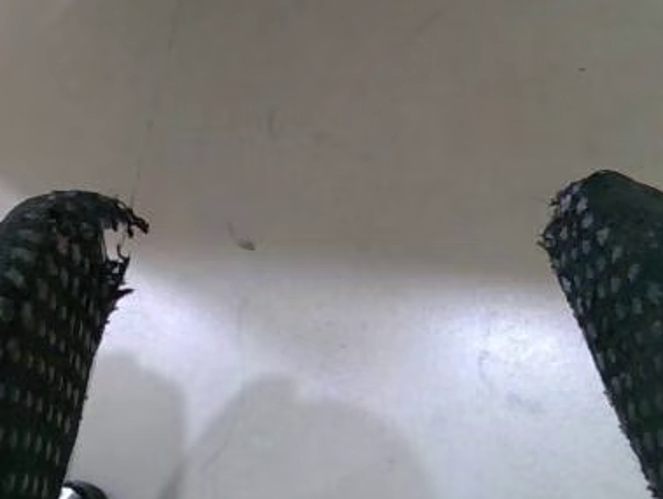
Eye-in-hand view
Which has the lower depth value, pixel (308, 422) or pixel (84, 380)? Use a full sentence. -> Depth-wise, of pixel (308, 422) and pixel (84, 380), the nearer is pixel (84, 380).
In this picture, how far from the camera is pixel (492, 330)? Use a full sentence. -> The estimated depth of pixel (492, 330) from the camera is 0.440 meters.
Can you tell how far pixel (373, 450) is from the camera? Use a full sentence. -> The distance from the camera to pixel (373, 450) is 0.440 meters.
